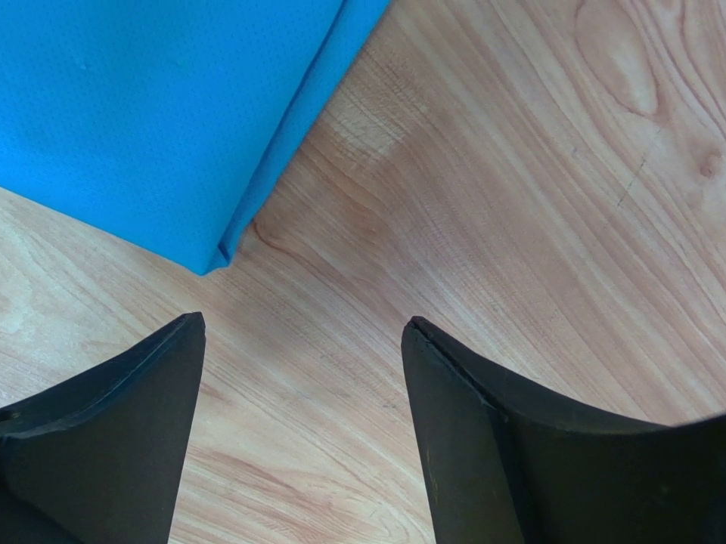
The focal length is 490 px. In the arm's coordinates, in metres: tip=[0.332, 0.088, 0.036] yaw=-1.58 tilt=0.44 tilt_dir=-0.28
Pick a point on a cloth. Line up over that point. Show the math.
Cloth: pixel (129, 108)
Going straight down, the gripper lands at: (293, 291)
Offset right in the picture: about -0.045 m
Offset up in the picture: about 0.063 m
Picture right, in the arm's axes = (cos(yaw), sin(yaw)) = (cos(-1.58), sin(-1.58)) = (-0.009, -1.000)
Picture up, in the arm's axes = (-sin(yaw), cos(yaw)) = (1.000, -0.009)
Move = offset right * picture right + offset up * picture up = -0.045 * (-0.009, -1.000) + 0.063 * (1.000, -0.009) = (0.063, 0.044) m
Target = tip + move = (0.332, 0.088) + (0.063, 0.044) = (0.395, 0.132) m
Distance to move = sqrt(0.063^2 + 0.044^2) = 0.077 m
Lined up before moving (within 0.02 m)? 0.077 >= 0.02, so no
